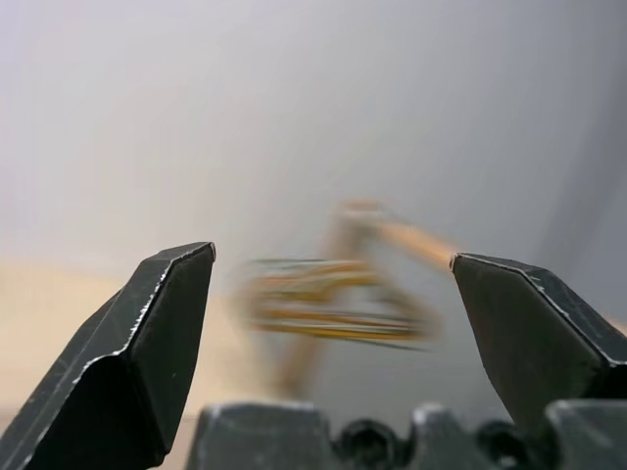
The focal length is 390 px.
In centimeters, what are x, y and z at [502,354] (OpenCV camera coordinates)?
(4.1, 2.6, 8.2)

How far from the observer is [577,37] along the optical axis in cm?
78.8

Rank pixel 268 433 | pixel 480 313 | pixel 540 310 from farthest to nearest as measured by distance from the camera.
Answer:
pixel 480 313 → pixel 540 310 → pixel 268 433

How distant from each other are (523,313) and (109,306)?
7.6cm

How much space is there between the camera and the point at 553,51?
787mm

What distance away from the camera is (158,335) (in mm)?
64

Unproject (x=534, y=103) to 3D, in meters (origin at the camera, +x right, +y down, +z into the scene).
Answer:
(0.470, -0.272, 0.799)

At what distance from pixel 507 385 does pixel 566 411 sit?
0.103 feet

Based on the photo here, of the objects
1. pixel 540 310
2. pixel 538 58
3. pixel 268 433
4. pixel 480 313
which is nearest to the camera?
pixel 268 433

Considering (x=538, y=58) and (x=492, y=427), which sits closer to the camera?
(x=492, y=427)

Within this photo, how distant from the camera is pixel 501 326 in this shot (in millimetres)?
81

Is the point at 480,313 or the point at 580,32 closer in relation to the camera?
the point at 480,313

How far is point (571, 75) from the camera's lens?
2.622 feet

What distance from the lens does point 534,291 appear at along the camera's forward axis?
0.234 ft

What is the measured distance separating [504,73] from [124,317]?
902 millimetres

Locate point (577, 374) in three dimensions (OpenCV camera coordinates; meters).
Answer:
(0.043, 0.023, 0.062)

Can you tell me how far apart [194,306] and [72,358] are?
0.029 meters

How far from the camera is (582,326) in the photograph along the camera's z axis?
63 millimetres

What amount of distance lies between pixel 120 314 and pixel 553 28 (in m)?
0.990

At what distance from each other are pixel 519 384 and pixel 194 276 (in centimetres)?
7.1

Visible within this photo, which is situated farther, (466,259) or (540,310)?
(466,259)

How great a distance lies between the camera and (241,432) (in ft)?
0.151

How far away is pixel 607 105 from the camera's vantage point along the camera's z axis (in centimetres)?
81.9
